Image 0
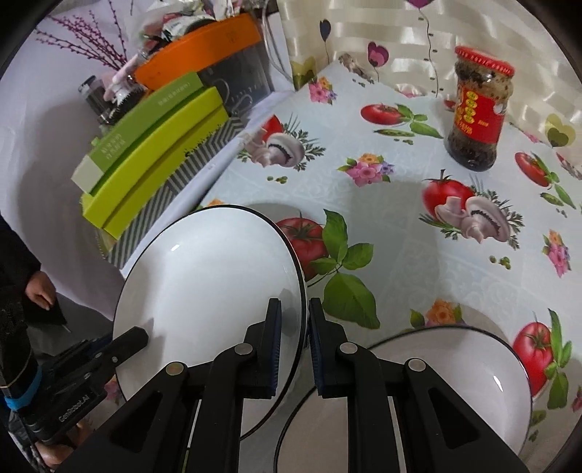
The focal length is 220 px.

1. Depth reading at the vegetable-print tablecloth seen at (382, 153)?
~9.0 inches
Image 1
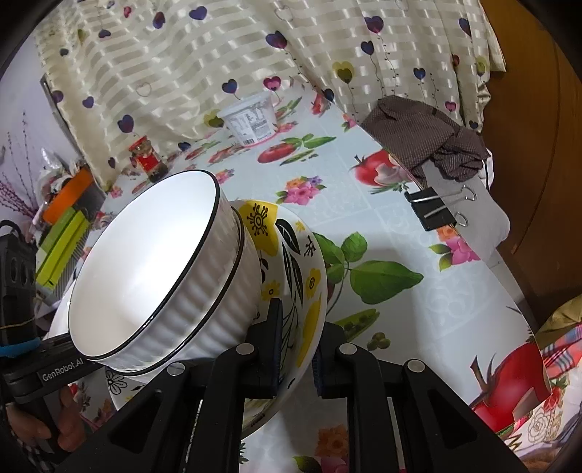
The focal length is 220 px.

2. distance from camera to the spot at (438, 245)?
~5.8 inches
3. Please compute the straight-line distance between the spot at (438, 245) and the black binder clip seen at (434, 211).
~1.4 inches
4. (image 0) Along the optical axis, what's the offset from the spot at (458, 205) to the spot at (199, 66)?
~3.5 inches
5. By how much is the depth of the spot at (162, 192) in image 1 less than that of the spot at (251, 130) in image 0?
8.9 inches
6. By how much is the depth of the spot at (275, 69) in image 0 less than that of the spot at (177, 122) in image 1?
6.8 inches
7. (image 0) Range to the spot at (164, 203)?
~11.8 inches
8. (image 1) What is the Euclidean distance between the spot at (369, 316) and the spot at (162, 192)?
~6.3 inches
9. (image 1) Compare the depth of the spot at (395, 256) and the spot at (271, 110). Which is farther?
the spot at (271, 110)
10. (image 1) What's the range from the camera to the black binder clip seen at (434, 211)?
~6.4 inches
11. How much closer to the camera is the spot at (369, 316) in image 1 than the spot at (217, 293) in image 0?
1.3 inches
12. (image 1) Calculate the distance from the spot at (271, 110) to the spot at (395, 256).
~14.4 inches
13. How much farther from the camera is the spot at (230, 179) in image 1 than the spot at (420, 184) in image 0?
5.6 inches
